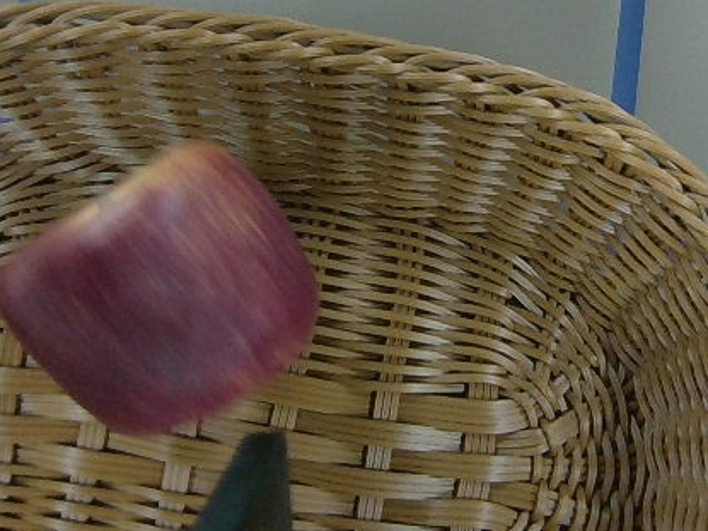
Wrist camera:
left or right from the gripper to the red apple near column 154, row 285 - Left
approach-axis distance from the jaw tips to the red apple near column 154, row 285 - 60mm
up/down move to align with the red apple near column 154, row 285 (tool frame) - Up: 17mm
